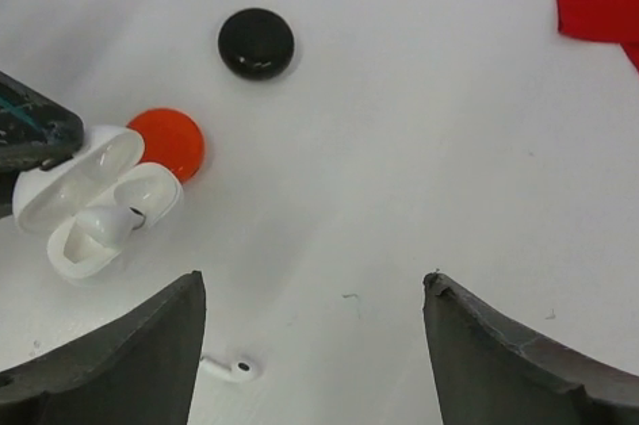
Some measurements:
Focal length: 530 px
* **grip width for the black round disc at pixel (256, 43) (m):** 0.048
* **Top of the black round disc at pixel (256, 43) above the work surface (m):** 0.018
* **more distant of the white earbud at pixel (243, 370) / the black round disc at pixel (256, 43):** black round disc
